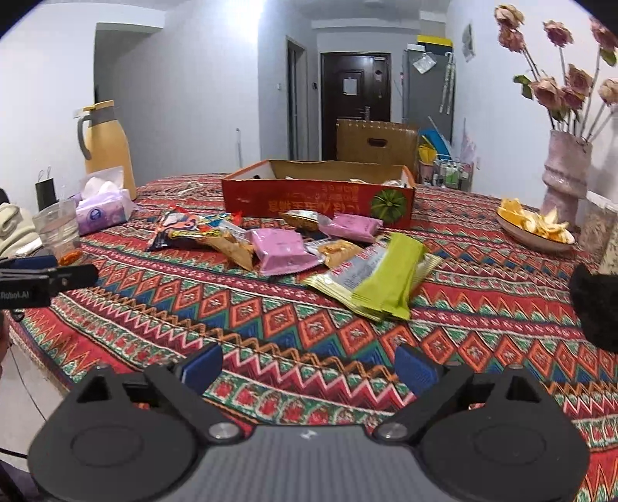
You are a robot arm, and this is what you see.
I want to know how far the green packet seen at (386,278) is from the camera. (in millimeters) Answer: About 275 mm.
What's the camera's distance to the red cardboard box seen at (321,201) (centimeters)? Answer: About 44.7 cm.
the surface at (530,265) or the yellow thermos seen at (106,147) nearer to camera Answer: The surface at (530,265).
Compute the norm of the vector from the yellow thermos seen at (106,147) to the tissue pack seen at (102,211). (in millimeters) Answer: About 237 mm.
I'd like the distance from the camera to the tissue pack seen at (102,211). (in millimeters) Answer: About 476 mm.
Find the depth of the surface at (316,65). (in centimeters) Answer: About 382.4 cm.
